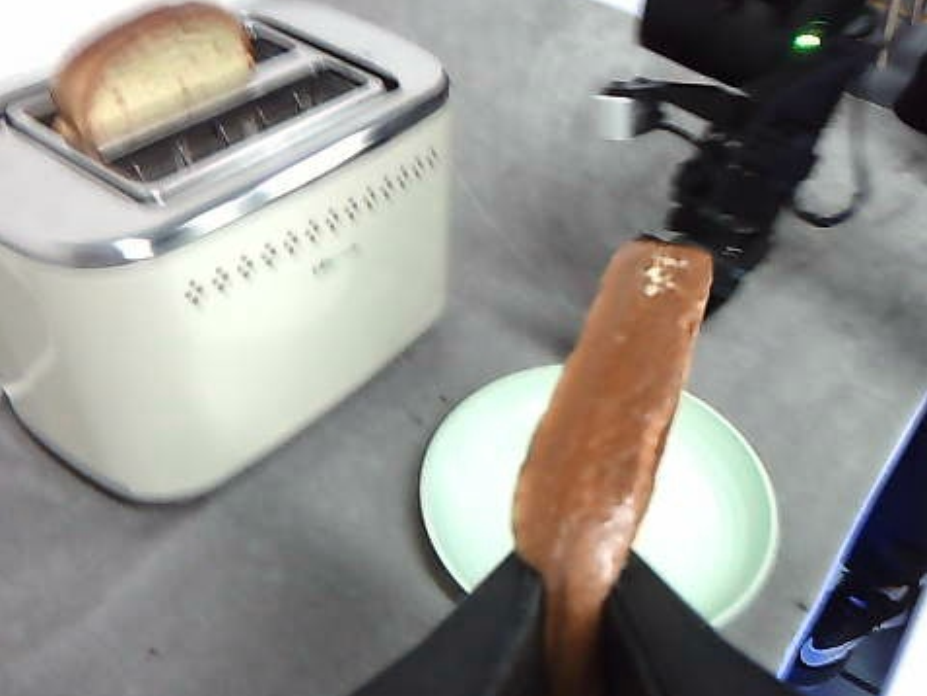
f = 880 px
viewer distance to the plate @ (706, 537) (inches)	19.7
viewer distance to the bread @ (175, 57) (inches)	16.3
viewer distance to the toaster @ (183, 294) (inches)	15.1
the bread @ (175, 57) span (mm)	97
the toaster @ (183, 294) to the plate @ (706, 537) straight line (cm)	29.9
